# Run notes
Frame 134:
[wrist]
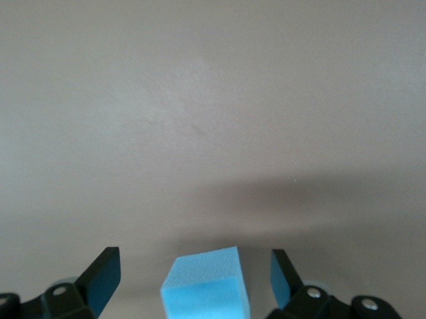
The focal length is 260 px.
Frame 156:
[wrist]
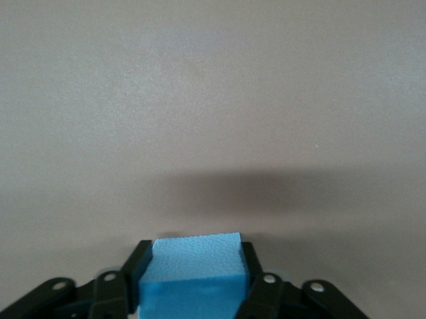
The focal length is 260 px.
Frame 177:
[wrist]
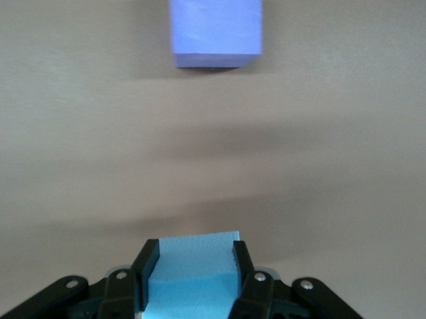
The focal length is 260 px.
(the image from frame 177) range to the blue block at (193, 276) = 5.0 inches
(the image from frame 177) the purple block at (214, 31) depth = 6.8 inches
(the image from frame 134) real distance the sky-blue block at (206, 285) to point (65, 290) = 3.9 inches
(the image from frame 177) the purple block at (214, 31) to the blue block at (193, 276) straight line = 6.0 inches
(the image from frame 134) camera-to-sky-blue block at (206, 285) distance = 7.1 inches
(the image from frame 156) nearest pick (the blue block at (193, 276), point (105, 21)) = the blue block at (193, 276)
